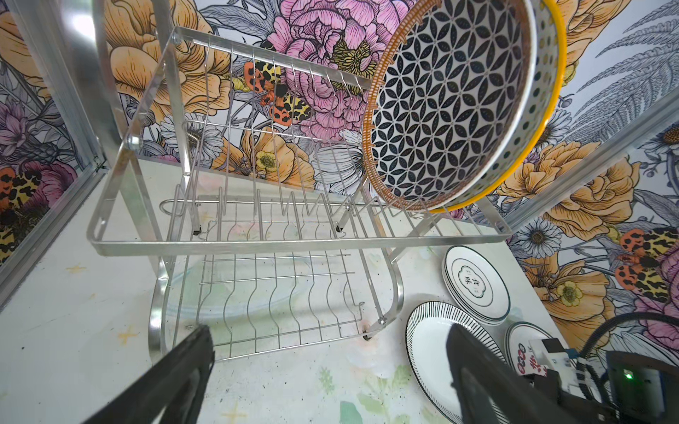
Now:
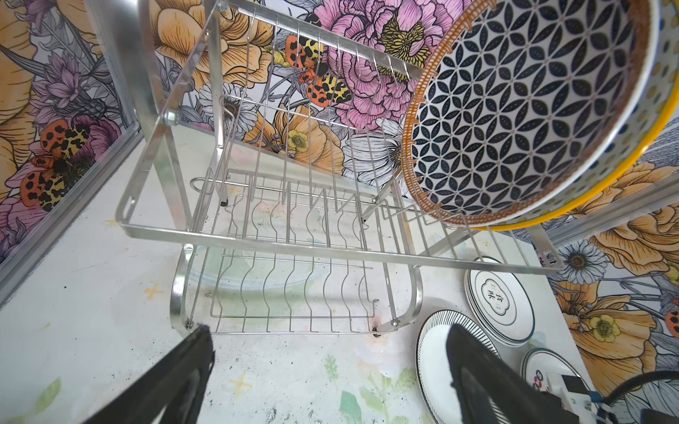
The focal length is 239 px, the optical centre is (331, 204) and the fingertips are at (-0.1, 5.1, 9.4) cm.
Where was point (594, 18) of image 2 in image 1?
[495, 24]
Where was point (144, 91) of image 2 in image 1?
[105, 124]
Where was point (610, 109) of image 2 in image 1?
[516, 93]
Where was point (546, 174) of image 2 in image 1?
[482, 153]
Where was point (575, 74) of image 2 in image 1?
[490, 69]
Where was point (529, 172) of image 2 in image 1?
[470, 155]
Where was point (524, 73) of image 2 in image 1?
[453, 73]
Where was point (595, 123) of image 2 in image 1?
[509, 106]
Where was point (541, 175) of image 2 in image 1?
[479, 155]
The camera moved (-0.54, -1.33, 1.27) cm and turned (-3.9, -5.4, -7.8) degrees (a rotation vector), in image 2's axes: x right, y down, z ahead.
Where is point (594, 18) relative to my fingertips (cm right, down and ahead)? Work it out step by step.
Match in image 1: (495, 24)
Lens distortion: small, but non-square pixels can throw off triangulation
Estimated depth ≈ 15.6 cm
Right of the camera ≈ 17.2 cm
Down from the camera ≈ -11.3 cm
From the fingertips = (right, down, depth) - fingertips = (17.2, -11.3, 15.6) - (-0.1, 5.1, 9.4) = (17.3, -16.4, 6.2) cm
Would closing now pinch that exact spot? no
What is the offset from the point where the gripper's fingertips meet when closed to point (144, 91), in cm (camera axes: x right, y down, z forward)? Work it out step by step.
Match in image 1: (105, 124)
Lens distortion: small, but non-square pixels can throw off triangulation
Estimated depth ≈ 13.2 cm
Right of the camera ≈ -10.3 cm
Down from the camera ≈ -5.9 cm
From the fingertips = (right, down, depth) - fingertips = (-10.3, -5.9, 13.2) - (-0.1, 5.1, 9.4) = (-10.2, -11.0, 3.8) cm
Would closing now pinch that exact spot? no
